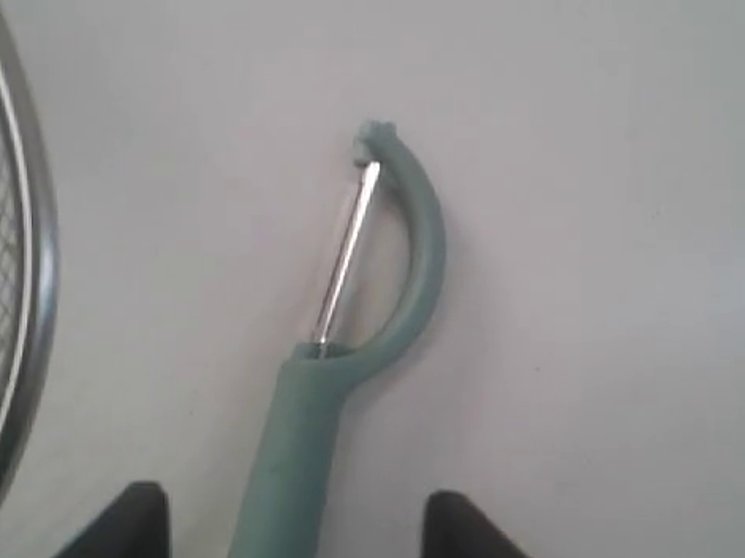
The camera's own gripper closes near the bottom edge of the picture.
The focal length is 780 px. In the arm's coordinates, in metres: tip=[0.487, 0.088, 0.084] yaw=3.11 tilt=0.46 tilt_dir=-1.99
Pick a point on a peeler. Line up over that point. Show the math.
Peeler: pixel (288, 506)
Where the gripper would land: (243, 500)
Offset right in the picture ~ 0.010 m
Offset up in the picture ~ -0.001 m
Picture right, in the arm's axes = (cos(yaw), sin(yaw)) = (cos(3.11), sin(3.11)) = (-1.000, 0.032)
Picture up, in the arm's axes = (-sin(yaw), cos(yaw)) = (-0.032, -1.000)
Move = offset right * picture right + offset up * picture up = 0.010 * (-1.000, 0.032) + (-0.001) * (-0.032, -1.000) = (-0.010, 0.001) m
New position = tip + move = (0.487, 0.088) + (-0.010, 0.001) = (0.477, 0.089) m
Length of the move = sqrt((-0.010)**2 + 0.001**2) = 0.010 m
Lined up already (within 0.02 m)? 0.010 < 0.02, so yes
